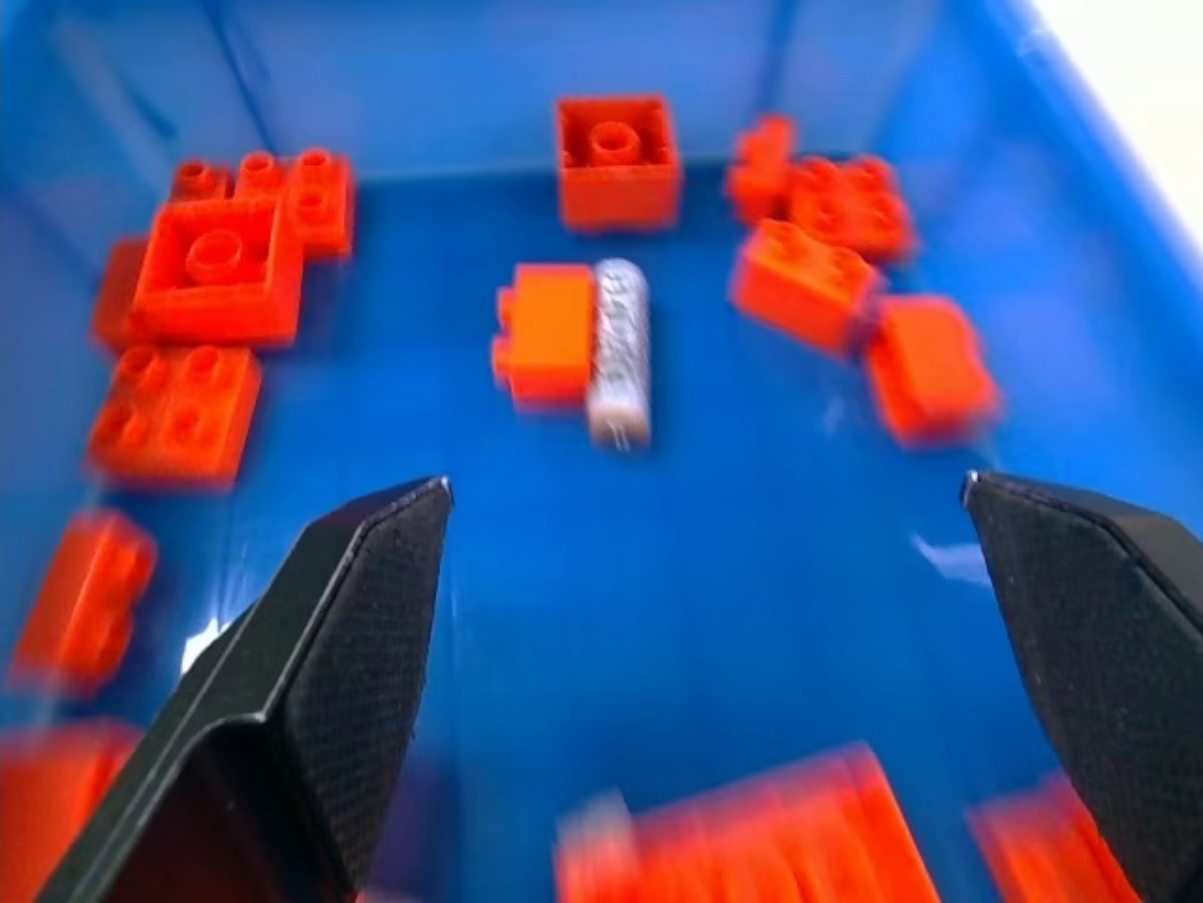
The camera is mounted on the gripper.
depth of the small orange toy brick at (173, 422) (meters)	0.166
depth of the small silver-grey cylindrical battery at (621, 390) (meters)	0.172
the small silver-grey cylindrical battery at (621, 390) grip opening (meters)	0.013
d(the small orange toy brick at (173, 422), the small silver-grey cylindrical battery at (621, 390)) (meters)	0.101
